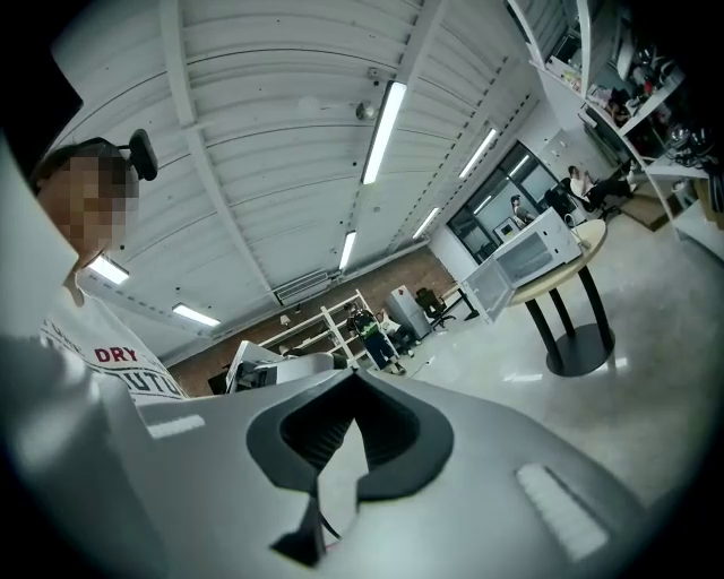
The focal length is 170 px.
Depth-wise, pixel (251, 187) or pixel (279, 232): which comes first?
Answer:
pixel (251, 187)
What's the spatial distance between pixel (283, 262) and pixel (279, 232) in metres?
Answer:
0.88m
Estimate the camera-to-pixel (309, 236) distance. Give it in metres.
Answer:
3.08m
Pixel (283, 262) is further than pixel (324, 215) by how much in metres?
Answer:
0.52m
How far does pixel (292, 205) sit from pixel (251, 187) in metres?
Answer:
0.67m
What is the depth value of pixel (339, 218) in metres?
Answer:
3.10m
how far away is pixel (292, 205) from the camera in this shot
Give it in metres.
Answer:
2.22m
